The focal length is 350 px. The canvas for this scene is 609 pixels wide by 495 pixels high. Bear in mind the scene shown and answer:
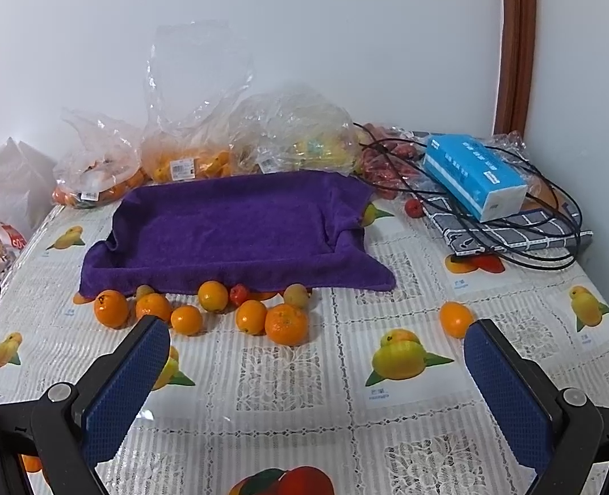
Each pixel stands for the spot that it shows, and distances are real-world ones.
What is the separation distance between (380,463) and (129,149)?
529 mm

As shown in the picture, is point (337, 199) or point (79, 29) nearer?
point (337, 199)

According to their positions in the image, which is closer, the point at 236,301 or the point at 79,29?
the point at 236,301

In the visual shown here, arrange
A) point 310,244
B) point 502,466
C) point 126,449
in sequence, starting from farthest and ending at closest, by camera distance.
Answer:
point 310,244
point 126,449
point 502,466

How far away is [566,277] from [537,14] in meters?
0.502

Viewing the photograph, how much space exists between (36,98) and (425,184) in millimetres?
861

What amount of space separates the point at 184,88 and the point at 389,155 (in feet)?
1.108

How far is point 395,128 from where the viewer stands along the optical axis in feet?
2.044

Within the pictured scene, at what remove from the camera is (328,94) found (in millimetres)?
632

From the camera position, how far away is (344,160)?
503mm

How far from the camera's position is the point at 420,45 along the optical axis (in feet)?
1.853

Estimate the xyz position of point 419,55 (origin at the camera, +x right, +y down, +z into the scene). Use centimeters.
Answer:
(22.1, -36.8, 57.8)

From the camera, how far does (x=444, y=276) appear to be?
387 millimetres

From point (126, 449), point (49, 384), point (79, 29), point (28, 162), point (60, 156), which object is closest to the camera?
point (126, 449)

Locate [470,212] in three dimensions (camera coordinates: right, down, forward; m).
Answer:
(0.232, -0.047, 0.450)

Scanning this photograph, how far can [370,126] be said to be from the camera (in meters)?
0.641

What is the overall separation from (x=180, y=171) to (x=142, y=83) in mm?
220

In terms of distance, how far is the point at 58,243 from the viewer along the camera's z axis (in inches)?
19.57

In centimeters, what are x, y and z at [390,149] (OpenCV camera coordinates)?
(14.4, -16.5, 56.1)

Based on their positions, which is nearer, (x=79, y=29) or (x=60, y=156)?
(x=79, y=29)

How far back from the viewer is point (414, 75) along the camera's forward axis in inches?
23.77

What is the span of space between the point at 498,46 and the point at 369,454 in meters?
0.739

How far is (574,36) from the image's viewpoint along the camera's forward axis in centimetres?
36.9
